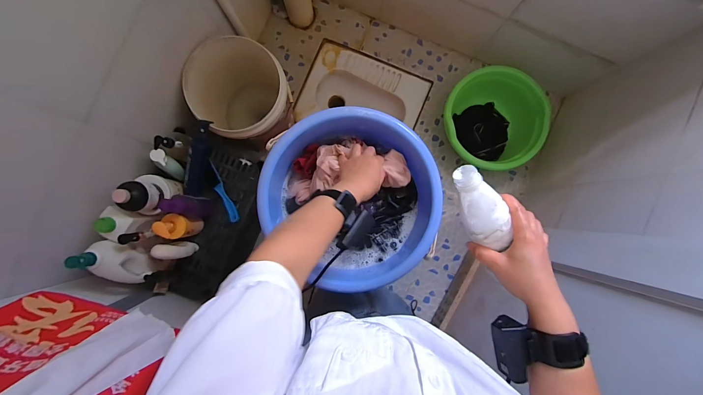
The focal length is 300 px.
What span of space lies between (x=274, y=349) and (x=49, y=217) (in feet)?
2.582

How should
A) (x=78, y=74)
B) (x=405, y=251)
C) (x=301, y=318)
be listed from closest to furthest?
(x=301, y=318) < (x=405, y=251) < (x=78, y=74)

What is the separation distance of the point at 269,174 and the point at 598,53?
3.849ft

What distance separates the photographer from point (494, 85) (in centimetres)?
122.5

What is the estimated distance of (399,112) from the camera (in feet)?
4.280

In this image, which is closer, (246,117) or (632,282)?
(632,282)

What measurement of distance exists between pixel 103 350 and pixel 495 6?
135.6 cm

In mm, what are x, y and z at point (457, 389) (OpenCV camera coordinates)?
(84, 153, 240)

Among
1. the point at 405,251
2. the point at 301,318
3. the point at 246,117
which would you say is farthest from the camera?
the point at 246,117

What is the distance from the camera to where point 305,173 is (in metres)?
0.596

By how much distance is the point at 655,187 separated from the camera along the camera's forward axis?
0.729m

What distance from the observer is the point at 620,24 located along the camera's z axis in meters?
0.891

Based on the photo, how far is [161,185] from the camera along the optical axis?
0.869 m

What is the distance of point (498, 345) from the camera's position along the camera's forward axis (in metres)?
0.350

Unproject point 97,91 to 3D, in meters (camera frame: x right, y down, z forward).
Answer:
(-0.627, -0.261, 0.743)

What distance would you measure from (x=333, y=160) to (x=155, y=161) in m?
0.583

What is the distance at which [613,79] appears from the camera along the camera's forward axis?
1006 millimetres

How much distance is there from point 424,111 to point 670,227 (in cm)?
84.6

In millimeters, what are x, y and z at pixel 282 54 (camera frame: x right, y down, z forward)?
(-290, -602, 1265)

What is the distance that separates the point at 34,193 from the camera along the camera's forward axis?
2.140 ft

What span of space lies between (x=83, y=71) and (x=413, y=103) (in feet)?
3.491

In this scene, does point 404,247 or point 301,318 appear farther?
point 404,247

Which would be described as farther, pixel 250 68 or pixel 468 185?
pixel 250 68
